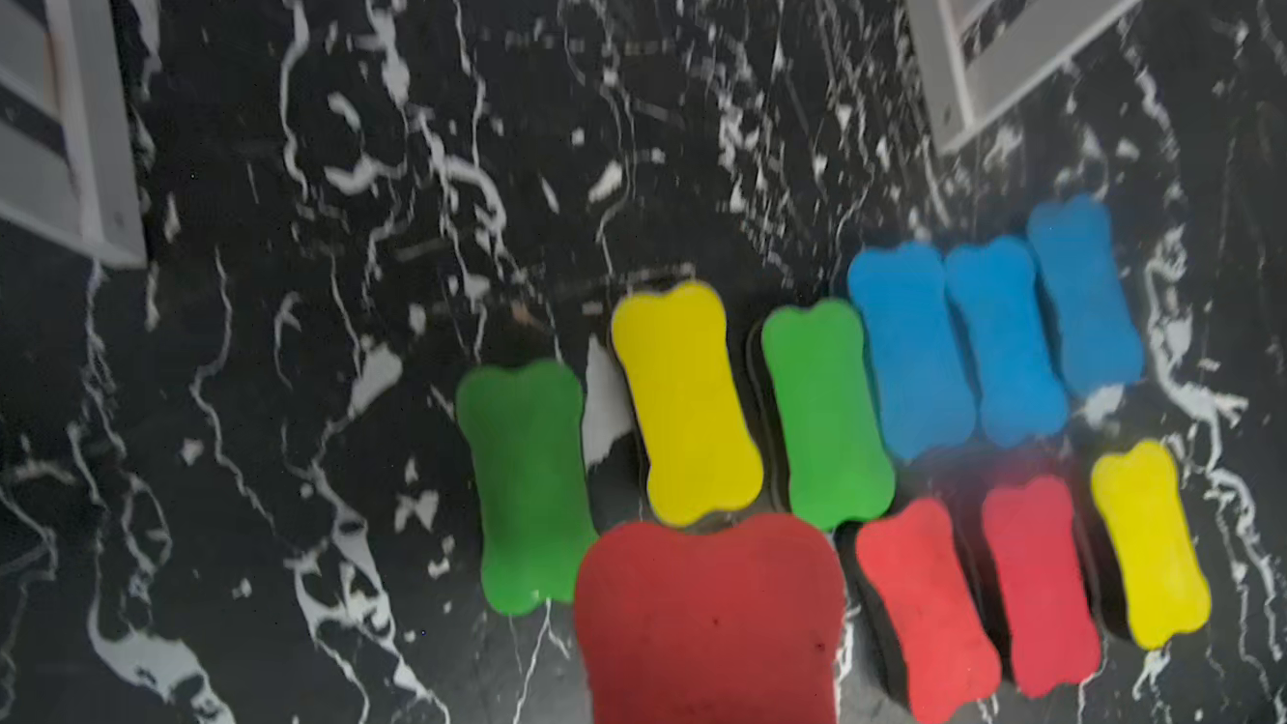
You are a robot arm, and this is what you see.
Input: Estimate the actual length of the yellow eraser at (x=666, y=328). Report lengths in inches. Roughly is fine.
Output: 3 inches.
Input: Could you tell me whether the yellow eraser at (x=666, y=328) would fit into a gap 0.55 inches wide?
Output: No.
